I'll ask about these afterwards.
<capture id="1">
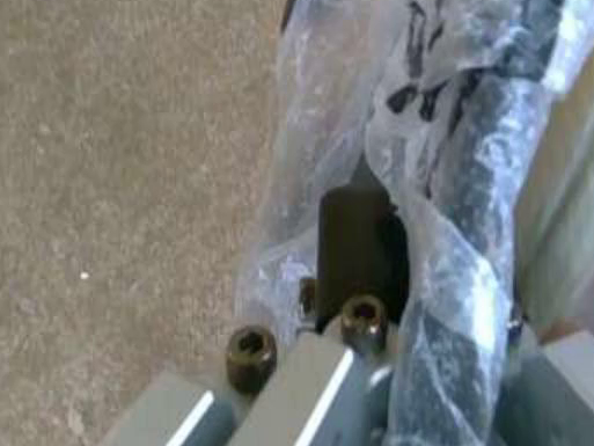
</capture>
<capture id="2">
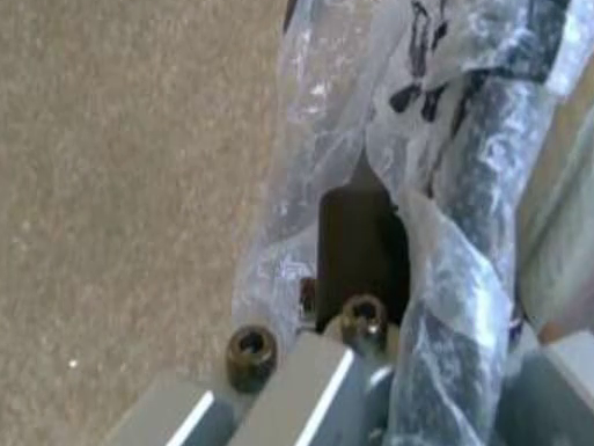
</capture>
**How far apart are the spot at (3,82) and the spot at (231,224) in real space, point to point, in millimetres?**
206 mm

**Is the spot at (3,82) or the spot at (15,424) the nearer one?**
the spot at (15,424)

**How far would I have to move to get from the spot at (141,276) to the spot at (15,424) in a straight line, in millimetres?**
103 mm

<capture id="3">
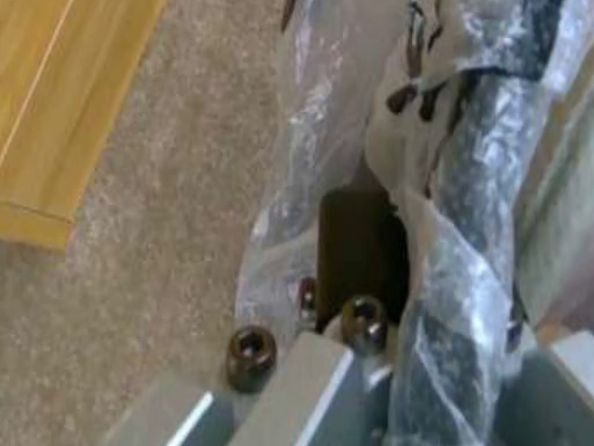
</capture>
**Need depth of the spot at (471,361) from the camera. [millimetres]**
88 mm

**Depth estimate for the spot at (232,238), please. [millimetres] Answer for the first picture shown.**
402 mm

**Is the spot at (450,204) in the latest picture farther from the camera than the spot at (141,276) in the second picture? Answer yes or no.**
no

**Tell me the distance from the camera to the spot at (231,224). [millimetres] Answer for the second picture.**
417 mm

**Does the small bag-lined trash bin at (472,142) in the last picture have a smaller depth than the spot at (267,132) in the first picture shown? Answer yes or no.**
yes

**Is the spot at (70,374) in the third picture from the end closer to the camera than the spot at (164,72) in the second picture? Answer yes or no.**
yes

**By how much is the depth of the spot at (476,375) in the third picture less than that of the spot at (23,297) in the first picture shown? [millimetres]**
299 mm

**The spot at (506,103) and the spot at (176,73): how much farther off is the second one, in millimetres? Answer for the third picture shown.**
319 mm

